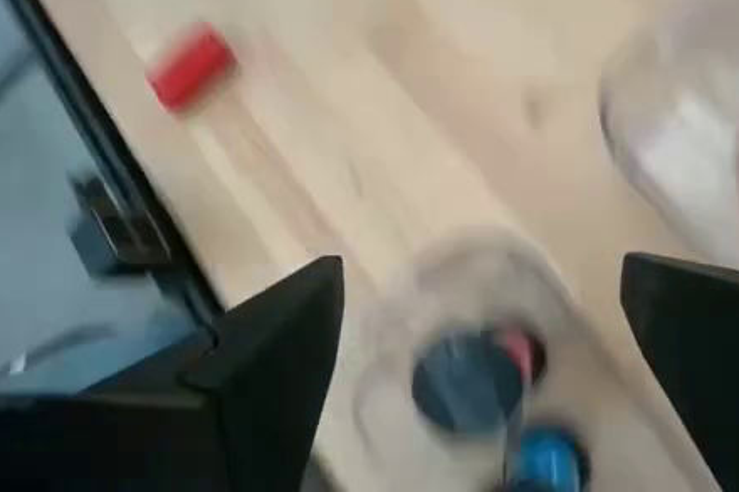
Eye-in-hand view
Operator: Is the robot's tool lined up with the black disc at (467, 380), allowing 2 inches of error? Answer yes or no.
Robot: No
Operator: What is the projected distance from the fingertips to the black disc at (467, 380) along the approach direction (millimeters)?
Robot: 80 millimeters
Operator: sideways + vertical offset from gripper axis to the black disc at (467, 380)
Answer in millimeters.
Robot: 1 millimeter right, then 92 millimeters down
